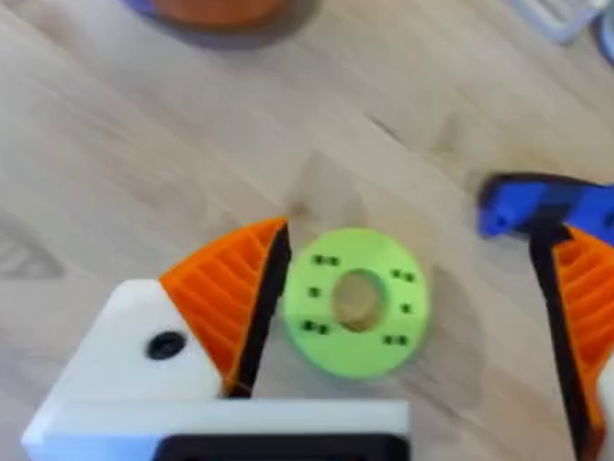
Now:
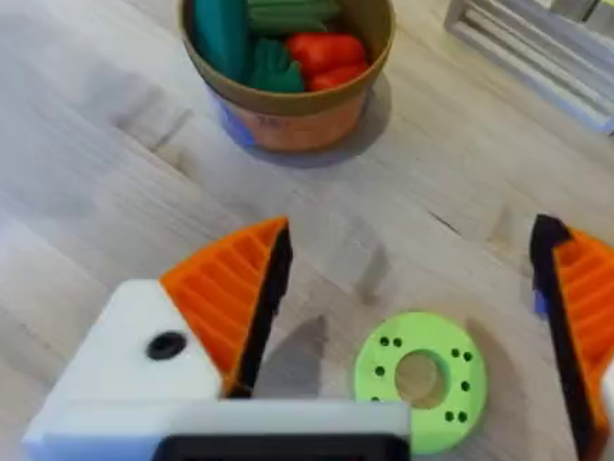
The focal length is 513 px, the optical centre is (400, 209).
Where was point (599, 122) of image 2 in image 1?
[554, 28]
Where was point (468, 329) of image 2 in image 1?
[410, 249]
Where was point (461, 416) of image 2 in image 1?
[401, 340]
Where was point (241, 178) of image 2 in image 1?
[138, 57]
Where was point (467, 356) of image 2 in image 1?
[408, 277]
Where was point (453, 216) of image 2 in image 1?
[396, 122]
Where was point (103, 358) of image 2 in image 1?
on the gripper
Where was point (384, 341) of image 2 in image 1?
[319, 259]
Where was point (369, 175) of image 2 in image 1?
[300, 67]
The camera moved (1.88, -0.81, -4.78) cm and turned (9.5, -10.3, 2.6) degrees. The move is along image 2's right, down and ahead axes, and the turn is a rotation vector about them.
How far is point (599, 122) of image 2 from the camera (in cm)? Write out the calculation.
Match in image 1: (554, 28)
Lens distortion: small
Corrected for the turn = (554, 28) rotated by (-9.5, 10.3, -2.6) degrees = (645, 101)
Parallax in x = 645 - 599 = 46 px
Pixels from centre = 645 - 400 = 245 px
Depth = (focal length * move right - pixels from centre * move ahead) / parallax = (513 * 1.88 - 245 * (-4.78)) / 46 = (964.44 - (-1171.1)) / 46 = 2135.54 / 46 = 46.4 cm
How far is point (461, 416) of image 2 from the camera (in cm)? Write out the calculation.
Match in image 1: (401, 340)
Lens distortion: small
Corrected for the turn = (401, 340) rotated by (-9.5, 10.3, -2.6) degrees = (506, 437)
Parallax in x = 506 - 461 = 45 px
Pixels from centre = 506 - 400 = 106 px
Depth = (focal length * move right - pixels from centre * move ahead) / parallax = (513 * 1.88 - 106 * (-4.78)) / 45 = (964.44 - (-506.68)) / 45 = 1471.12 / 45 = 32.7 cm
